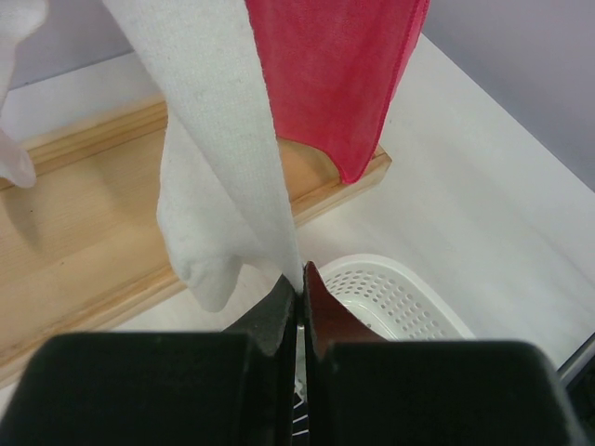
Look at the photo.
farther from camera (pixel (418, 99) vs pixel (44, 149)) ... Pixel (418, 99).
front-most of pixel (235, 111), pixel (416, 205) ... Pixel (235, 111).
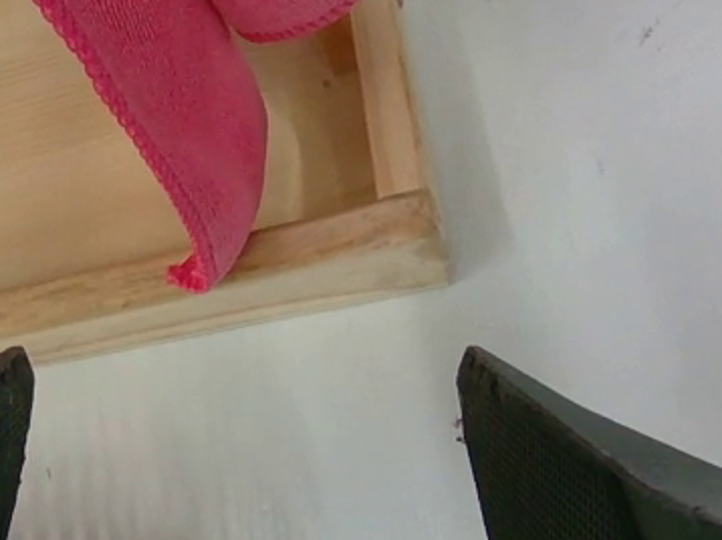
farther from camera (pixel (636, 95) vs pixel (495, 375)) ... Pixel (636, 95).
